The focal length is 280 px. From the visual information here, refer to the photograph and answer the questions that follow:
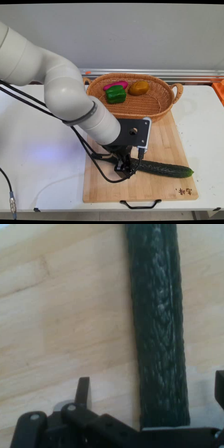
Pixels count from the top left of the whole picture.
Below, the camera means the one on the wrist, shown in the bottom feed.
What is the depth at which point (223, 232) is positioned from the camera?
230 mm

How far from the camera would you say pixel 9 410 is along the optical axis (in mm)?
247

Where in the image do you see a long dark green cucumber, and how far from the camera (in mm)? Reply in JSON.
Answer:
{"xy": [158, 317], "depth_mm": 194}

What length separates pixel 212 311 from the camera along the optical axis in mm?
223

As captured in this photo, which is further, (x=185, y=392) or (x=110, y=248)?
(x=110, y=248)

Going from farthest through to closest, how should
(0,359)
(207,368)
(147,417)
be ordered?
(0,359), (207,368), (147,417)

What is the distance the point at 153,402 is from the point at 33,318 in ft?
0.433

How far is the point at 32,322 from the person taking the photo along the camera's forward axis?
0.833 ft

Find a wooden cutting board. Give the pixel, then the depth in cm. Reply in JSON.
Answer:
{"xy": [44, 317], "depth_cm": 25.2}

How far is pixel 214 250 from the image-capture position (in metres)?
0.229

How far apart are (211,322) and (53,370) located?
136 millimetres

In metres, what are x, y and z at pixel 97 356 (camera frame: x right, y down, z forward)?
(-0.012, 0.018, 0.237)

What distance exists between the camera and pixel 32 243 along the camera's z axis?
264 millimetres

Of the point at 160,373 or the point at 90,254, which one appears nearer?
the point at 160,373

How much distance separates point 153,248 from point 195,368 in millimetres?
95

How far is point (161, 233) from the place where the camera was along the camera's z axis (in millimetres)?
200

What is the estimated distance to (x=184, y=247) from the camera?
0.770ft

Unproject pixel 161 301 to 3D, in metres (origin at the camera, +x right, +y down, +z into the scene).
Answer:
(0.034, -0.024, 0.194)

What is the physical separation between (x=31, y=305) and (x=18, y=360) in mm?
51
